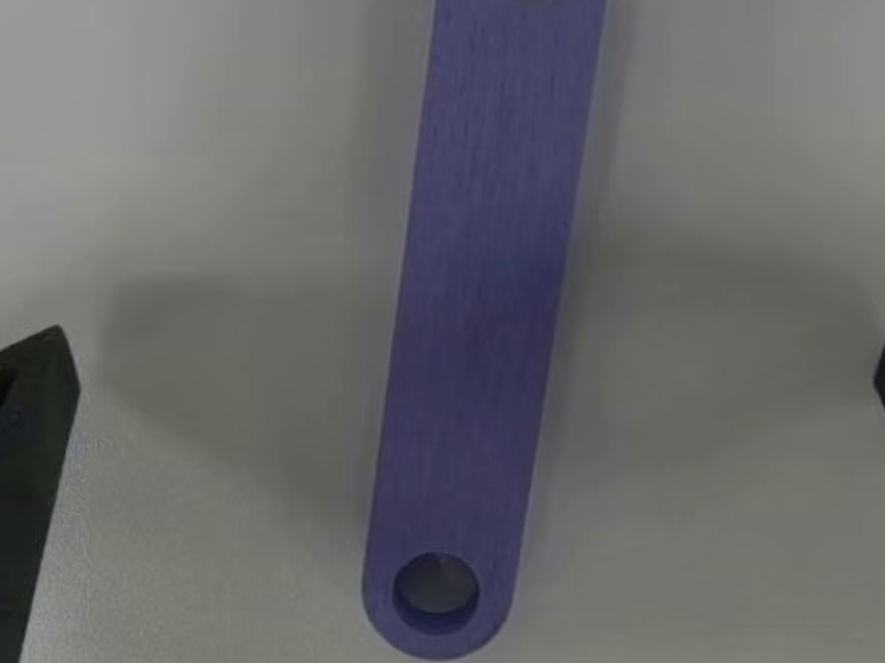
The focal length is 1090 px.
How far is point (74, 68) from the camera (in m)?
0.127
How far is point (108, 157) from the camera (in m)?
0.129
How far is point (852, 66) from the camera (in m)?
0.121
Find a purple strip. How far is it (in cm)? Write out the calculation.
Location: (488, 268)
Edges: (404, 253), (566, 273)
Apparent span = √((566 - 404)² + (273 - 253)²) = 163 px
Actual span ≈ 1.8 cm
Distance from the camera = focal length × actual span / apparent span = 1090 × 1.8 / 163 = 12.0 cm
